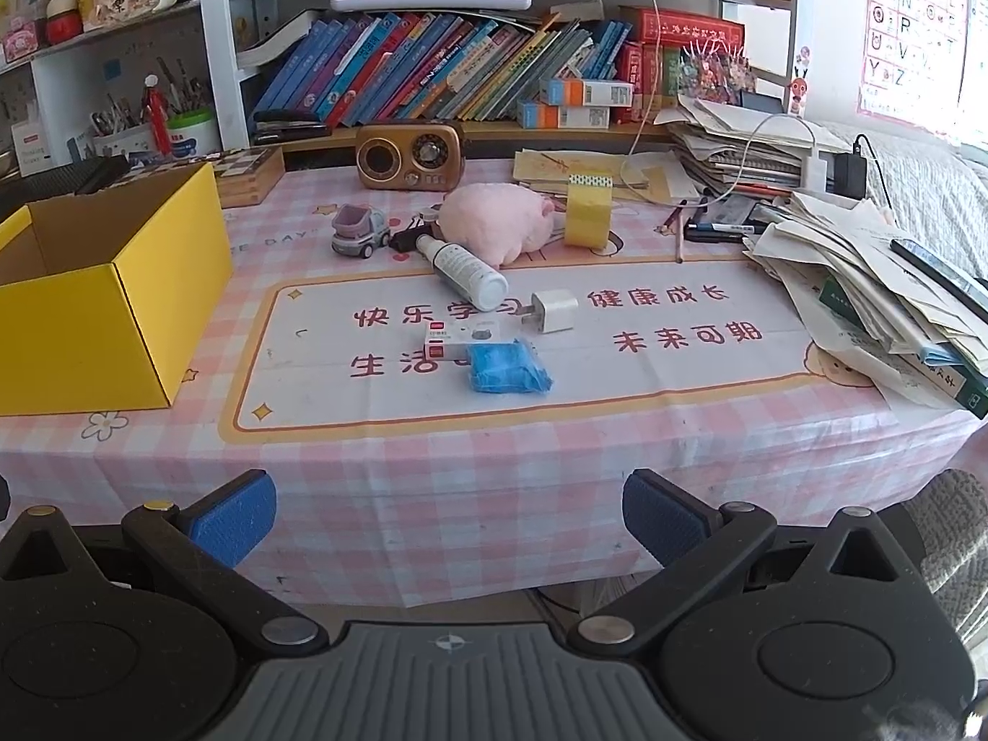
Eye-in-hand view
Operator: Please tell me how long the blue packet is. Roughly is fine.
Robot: approx. 5 centimetres
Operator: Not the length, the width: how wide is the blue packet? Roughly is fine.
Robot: approx. 3 centimetres
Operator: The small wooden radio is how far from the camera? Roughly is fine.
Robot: approx. 65 centimetres
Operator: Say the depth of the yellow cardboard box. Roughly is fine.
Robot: approx. 29 centimetres
